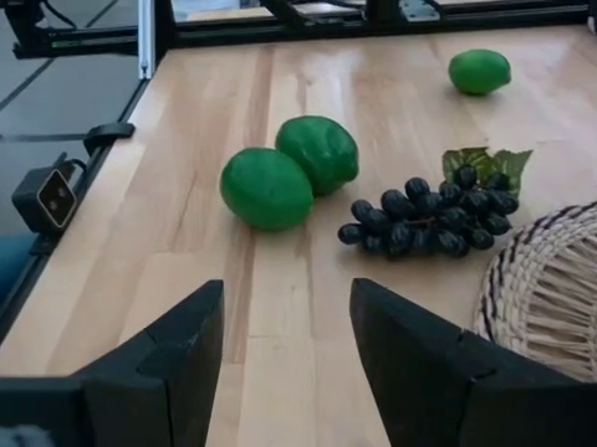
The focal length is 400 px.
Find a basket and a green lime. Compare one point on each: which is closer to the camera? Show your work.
Basket: at (560, 311), depth ~ 26.8 cm
Green lime: at (264, 184), depth ~ 31.9 cm
Depths: 26.8 < 31.9
Closer: basket
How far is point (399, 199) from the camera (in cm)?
29.5
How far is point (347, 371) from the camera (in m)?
0.258
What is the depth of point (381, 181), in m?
0.386
